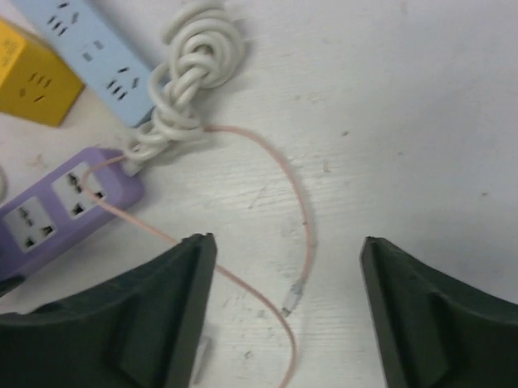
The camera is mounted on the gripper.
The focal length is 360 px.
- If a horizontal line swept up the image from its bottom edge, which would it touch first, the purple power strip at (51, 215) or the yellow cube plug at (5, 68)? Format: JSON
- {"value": "the purple power strip"}
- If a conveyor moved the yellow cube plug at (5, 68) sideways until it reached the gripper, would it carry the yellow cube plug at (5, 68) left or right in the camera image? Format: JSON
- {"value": "right"}
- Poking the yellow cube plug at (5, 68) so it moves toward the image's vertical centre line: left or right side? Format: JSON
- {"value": "left"}
